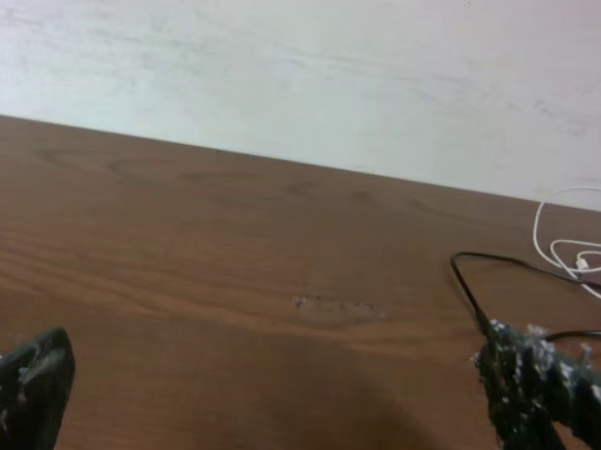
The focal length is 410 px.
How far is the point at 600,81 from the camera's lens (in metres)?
0.554

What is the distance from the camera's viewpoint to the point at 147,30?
0.526 m

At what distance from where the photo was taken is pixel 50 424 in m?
0.081

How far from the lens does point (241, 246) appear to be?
406mm

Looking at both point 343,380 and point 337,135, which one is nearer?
point 343,380

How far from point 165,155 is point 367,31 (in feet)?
1.029

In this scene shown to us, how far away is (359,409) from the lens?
27.7 centimetres

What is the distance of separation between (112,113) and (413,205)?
454 millimetres

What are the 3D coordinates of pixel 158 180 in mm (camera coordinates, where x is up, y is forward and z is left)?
(55, 493, 177)

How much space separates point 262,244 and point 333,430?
0.660 feet

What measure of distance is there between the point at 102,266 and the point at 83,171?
0.193m

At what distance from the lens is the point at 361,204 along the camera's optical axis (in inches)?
20.66

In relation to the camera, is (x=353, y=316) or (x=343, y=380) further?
(x=353, y=316)

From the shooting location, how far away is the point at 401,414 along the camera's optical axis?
279 mm

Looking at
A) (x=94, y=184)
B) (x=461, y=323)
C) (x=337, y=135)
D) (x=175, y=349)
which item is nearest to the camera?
(x=175, y=349)

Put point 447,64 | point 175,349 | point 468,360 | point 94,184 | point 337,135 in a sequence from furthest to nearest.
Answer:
point 337,135
point 447,64
point 94,184
point 468,360
point 175,349

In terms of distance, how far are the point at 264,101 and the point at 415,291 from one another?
1.111 ft

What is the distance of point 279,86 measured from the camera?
1.848ft

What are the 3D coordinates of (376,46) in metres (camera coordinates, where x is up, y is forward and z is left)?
(0.232, 0.535, -0.098)

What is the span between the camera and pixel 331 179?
0.577 m

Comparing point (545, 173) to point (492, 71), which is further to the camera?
point (545, 173)

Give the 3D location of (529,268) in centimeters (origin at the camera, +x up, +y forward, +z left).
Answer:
(-4.7, 46.3, -24.8)

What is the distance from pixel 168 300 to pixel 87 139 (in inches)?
14.02
